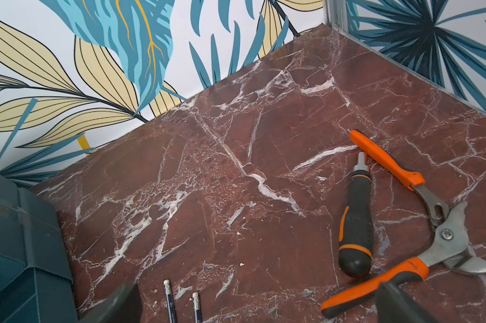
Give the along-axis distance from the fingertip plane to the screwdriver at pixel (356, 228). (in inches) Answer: 5.6 inches
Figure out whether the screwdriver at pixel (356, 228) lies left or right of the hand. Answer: right
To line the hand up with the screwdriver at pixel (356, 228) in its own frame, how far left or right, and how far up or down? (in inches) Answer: right 4.1 inches, down 3.8 inches
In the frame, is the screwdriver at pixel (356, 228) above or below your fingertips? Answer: above
